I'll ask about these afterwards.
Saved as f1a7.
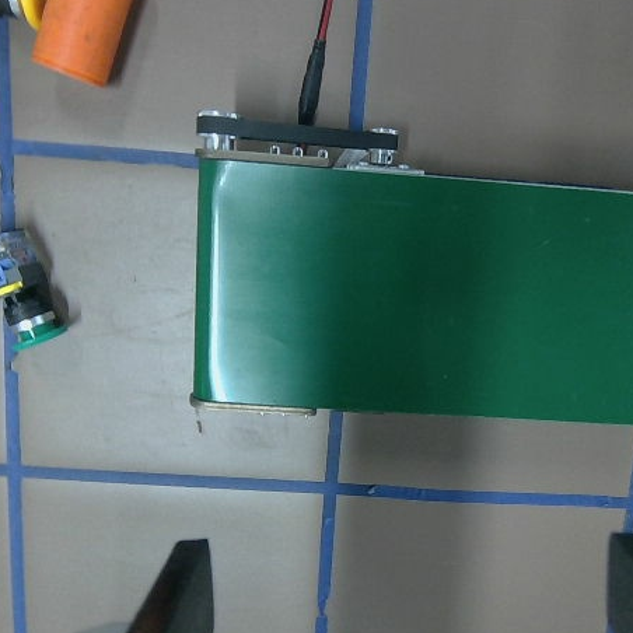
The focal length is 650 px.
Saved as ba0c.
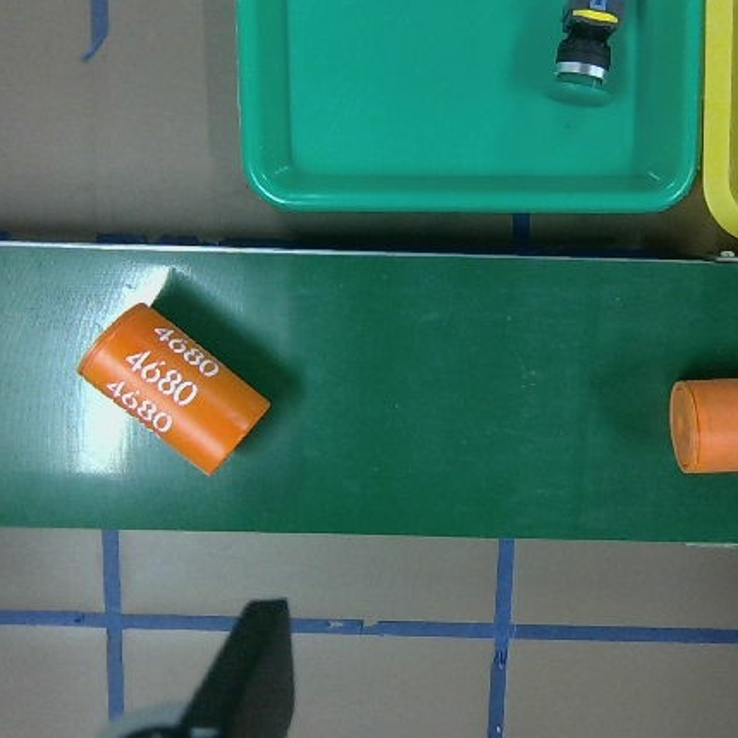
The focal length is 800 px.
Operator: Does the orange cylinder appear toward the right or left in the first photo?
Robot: left
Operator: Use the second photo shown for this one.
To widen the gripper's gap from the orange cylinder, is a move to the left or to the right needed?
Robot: right
